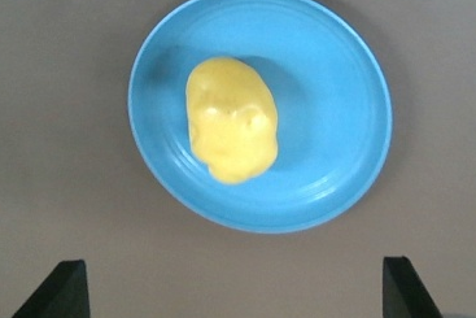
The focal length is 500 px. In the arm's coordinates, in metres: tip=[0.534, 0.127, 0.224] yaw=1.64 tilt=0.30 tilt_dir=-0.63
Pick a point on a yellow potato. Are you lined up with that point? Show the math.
Yellow potato: at (231, 120)
Going straight down, the gripper lands at: (308, 70)
Error right in the image ≈ -0.047 m
Error up in the image ≈ -0.023 m
Image right, in the arm's axes = (cos(yaw), sin(yaw)) = (cos(1.64), sin(1.64)) = (-0.069, 0.998)
Image up, in the arm's axes = (-sin(yaw), cos(yaw)) = (-0.998, -0.069)
Move = error right · image right + error up · image up = -0.047 · (-0.069, 0.998) + (-0.023) · (-0.998, -0.069) = (0.026, -0.045) m
New position = tip + move = (0.534, 0.127) + (0.026, -0.045) = (0.560, 0.082) m
Length of the move = √(0.026² + (-0.045)²) = 0.052 m
Lined up (within 0.02 m)? 0.052 ≥ 0.02, so no
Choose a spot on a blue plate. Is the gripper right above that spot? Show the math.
Blue plate: at (357, 149)
Going straight down, the gripper lands at: (308, 70)
Error right in the image ≈ 0.038 m
Error up in the image ≈ -0.059 m
Image right, in the arm's axes = (cos(yaw), sin(yaw)) = (cos(1.64), sin(1.64)) = (-0.069, 0.998)
Image up, in the arm's axes = (-sin(yaw), cos(yaw)) = (-0.998, -0.069)
Move = error right · image right + error up · image up = 0.038 · (-0.069, 0.998) + (-0.059) · (-0.998, -0.069) = (0.056, 0.042) m
New position = tip + move = (0.534, 0.127) + (0.056, 0.042) = (0.590, 0.169) m
Length of the move = √(0.056² + 0.042²) = 0.070 m
Lined up (within 0.02 m)? 0.070 ≥ 0.02, so no
